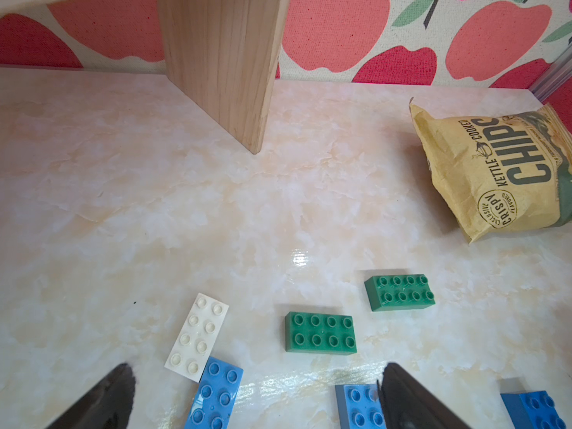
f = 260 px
How deep is the blue brick at (x=210, y=410) relative to the fingertips, in the gripper's pointing direction? (in millimetres) Leave out the unit.
59
Lining up with the blue brick at (x=210, y=410) — what's the left/right and up/down move for the gripper? (in millimetres) Leave out the unit. Use signs: + is right and up.
[-39, -123]
distance camera the white brick at (x=197, y=336)
(in millimetres) Leave out the unit.
227
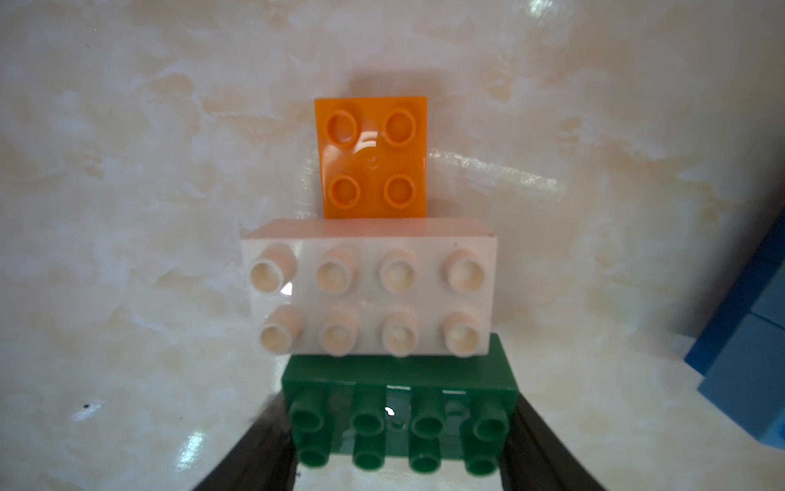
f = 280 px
How deep is the orange brick relative to the fingertips, in the gripper's pointing direction? (in millimetres) Leave out the unit.
15
Lining up with the orange brick — what's the left/right and up/down move for the gripper? (in millimetres) Leave out the unit. Count right and up as positive.
[-7, 73]
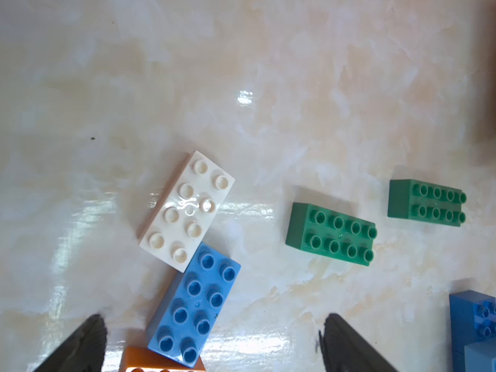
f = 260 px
How deep is the white brick at (x=188, y=209) relative to the fingertips, in the gripper's pointing direction? (in millimetres) Leave out the unit.
72
Lining up with the white brick at (x=188, y=209) — what's the left/right and up/down move for the gripper? (in millimetres) Leave out the unit. Count right and up as positive.
[-18, 0]
